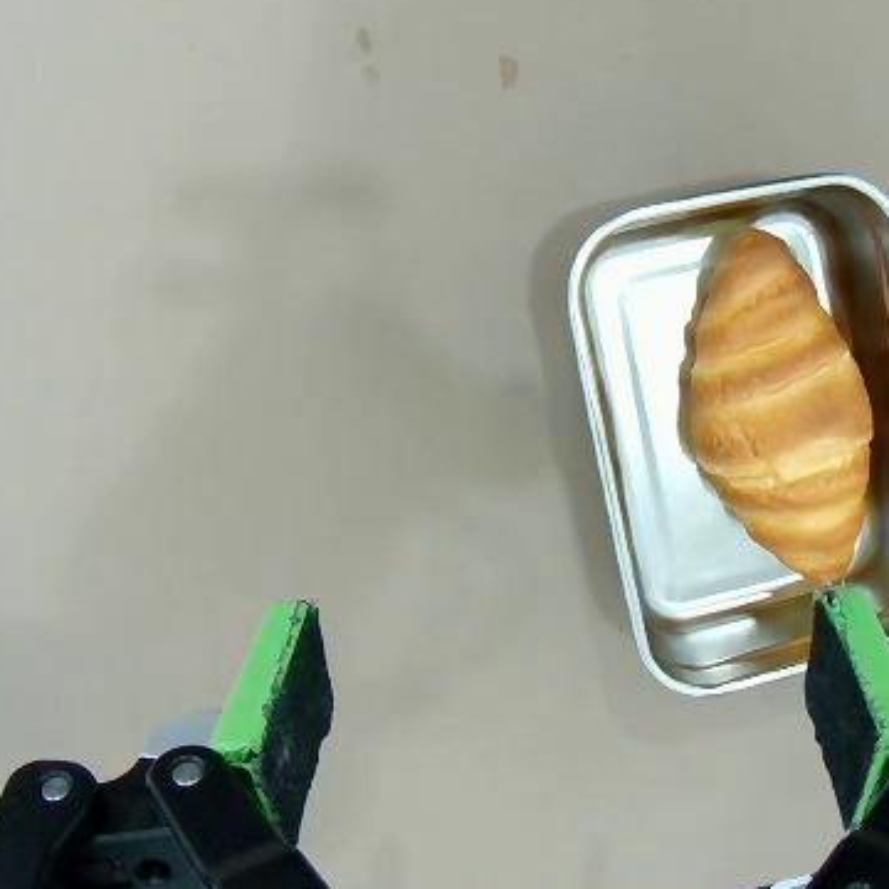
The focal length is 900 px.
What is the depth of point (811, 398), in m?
0.320
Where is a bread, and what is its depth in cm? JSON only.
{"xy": [776, 396], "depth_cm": 32.1}
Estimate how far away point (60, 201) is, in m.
0.334
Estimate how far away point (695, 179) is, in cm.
35.2
